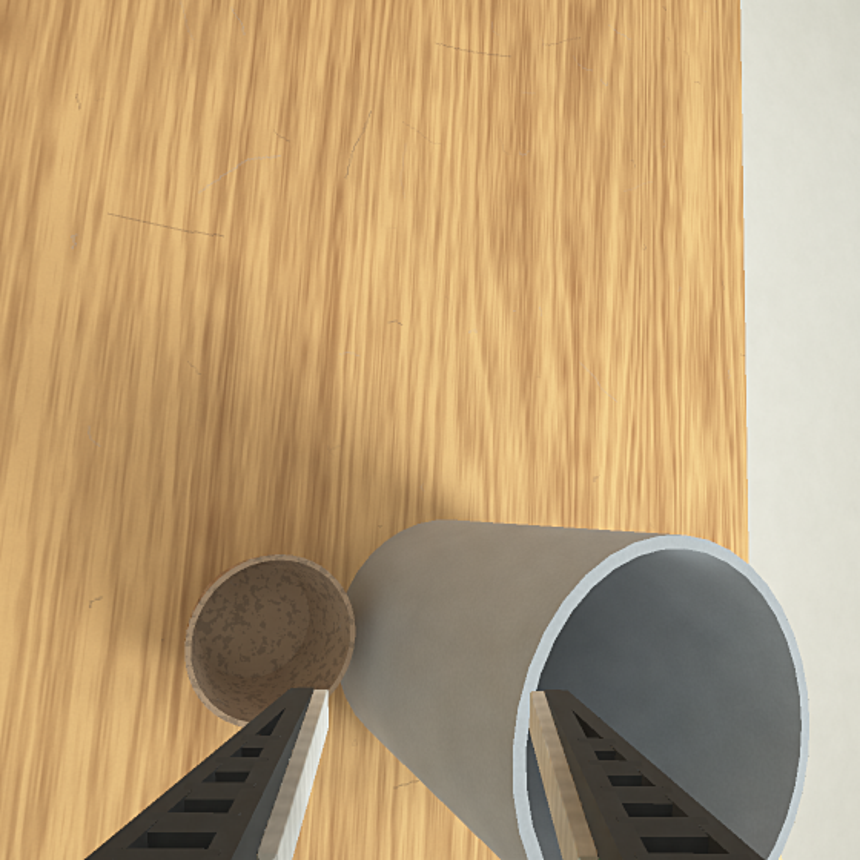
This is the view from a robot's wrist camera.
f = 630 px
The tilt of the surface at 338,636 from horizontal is 83°.
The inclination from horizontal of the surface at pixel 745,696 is 90°.
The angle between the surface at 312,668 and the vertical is 9°.
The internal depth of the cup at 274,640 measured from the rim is 3.1 centimeters.
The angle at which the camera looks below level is 64°.
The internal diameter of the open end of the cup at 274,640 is 4.5 centimeters.
